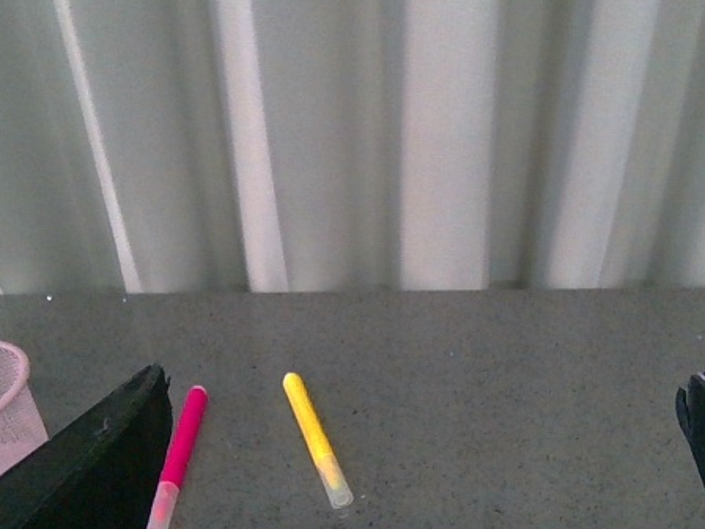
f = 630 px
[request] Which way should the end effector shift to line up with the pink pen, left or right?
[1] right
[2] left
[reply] 2
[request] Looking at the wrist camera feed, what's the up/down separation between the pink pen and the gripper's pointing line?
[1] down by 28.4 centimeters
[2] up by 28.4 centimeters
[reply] 1
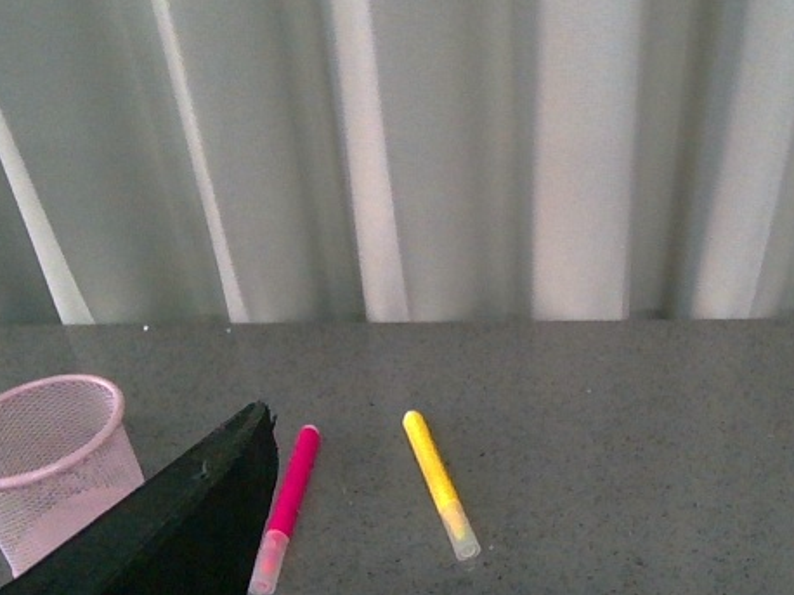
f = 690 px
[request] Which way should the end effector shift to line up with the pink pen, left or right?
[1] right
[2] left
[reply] 2
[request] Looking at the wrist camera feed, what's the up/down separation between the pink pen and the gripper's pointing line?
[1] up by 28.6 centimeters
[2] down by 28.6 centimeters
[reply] 2
